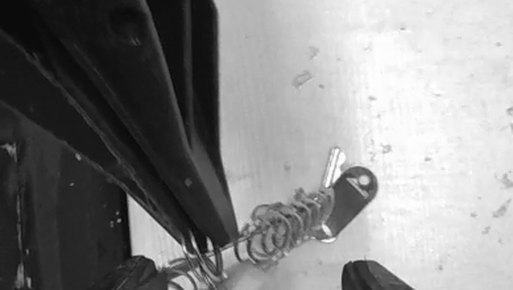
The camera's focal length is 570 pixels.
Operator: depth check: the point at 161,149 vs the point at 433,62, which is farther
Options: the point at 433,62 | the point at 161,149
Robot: the point at 433,62
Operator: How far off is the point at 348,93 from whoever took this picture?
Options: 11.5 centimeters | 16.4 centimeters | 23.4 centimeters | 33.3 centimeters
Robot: 33.3 centimeters
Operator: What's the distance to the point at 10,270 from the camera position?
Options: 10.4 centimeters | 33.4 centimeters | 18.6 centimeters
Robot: 33.4 centimeters
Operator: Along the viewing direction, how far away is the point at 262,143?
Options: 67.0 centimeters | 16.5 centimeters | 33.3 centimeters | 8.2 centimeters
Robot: 33.3 centimeters
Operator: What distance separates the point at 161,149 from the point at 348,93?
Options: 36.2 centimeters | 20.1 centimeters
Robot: 20.1 centimeters
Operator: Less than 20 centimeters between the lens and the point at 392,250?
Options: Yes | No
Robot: No
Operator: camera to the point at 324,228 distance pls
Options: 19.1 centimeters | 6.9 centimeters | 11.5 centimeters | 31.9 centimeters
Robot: 31.9 centimeters
